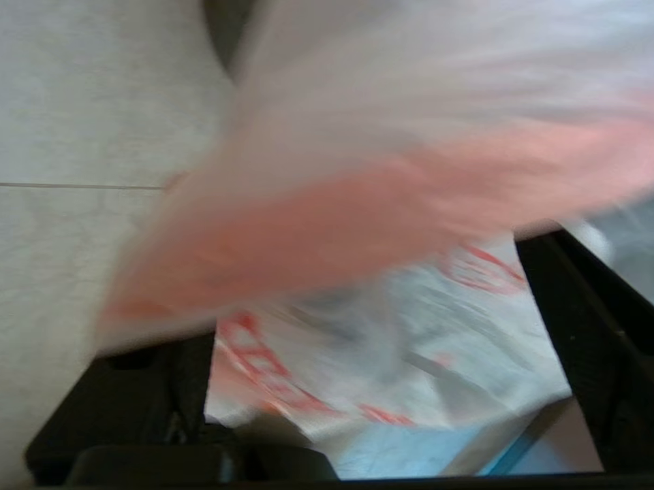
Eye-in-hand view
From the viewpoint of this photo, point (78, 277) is 15 in away.
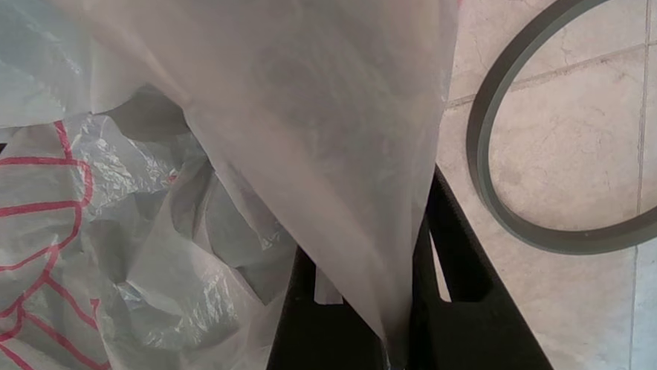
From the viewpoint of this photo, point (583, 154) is 17 in away.
